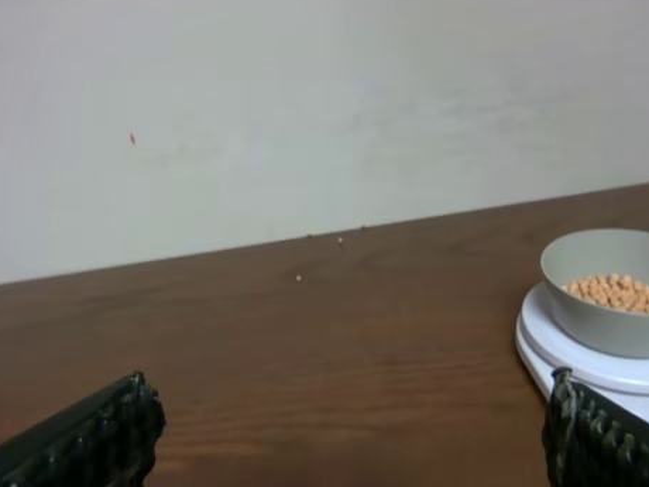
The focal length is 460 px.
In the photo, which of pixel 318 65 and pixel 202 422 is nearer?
pixel 202 422

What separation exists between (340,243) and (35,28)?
419 mm

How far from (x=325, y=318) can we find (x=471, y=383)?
0.162 meters

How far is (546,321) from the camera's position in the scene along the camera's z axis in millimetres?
338

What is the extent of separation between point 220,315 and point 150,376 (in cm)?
9.6

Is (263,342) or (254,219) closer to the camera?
(263,342)

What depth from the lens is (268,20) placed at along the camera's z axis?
20.63 inches

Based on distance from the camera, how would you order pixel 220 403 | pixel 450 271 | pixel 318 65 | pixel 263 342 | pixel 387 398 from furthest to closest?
pixel 318 65
pixel 450 271
pixel 263 342
pixel 220 403
pixel 387 398

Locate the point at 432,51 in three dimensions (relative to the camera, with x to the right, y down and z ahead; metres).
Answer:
(0.130, -0.231, 0.542)

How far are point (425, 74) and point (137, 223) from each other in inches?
16.37

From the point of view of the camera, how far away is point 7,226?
24.23 inches

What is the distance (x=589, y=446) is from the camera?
0.256ft

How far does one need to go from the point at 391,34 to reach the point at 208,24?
0.209m

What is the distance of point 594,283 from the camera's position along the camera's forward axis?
1.160 ft

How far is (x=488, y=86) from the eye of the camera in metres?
0.561

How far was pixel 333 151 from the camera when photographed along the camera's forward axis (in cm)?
58.8

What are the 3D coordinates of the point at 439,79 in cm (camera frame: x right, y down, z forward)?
(14.2, -20.1, 55.5)

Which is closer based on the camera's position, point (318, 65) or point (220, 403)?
point (220, 403)

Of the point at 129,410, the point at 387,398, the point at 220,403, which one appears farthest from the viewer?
the point at 220,403

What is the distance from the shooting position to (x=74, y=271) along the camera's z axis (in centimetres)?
64.7

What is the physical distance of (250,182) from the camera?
602 mm

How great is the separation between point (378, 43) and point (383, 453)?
0.443 meters

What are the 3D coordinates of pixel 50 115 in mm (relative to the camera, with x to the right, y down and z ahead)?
(-322, -151, 559)
